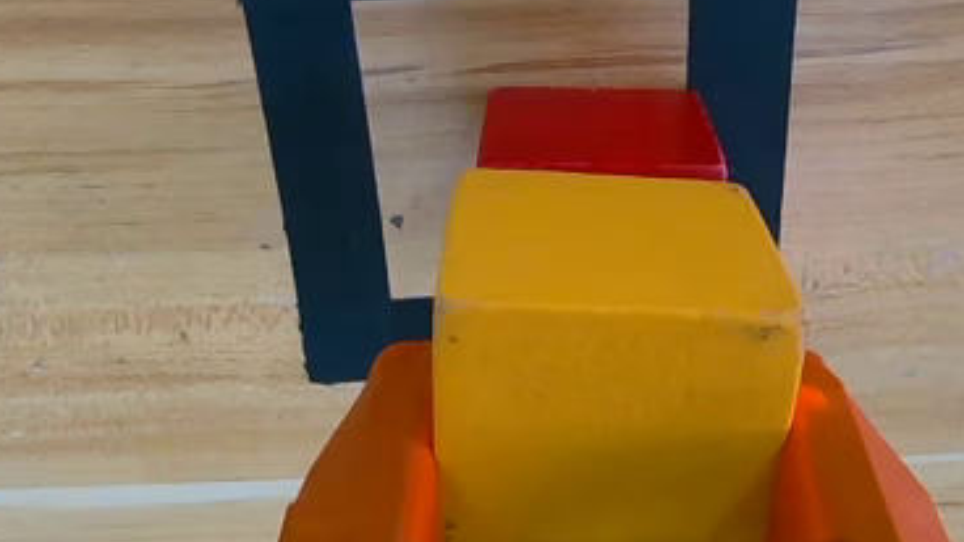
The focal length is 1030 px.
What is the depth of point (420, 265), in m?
0.214
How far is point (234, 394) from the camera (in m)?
0.230
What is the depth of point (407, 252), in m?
0.213
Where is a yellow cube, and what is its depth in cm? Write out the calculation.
Position in the image: (616, 312)
Edge pixels: (436, 379), (791, 401)
Size in the image = √((791 - 436)² + (401 - 379)²) = 356 px
Actual size ≈ 4.0 cm
Depth = focal length · actual size / size in the image = 1030 · 4.0 / 356 = 11.6 cm
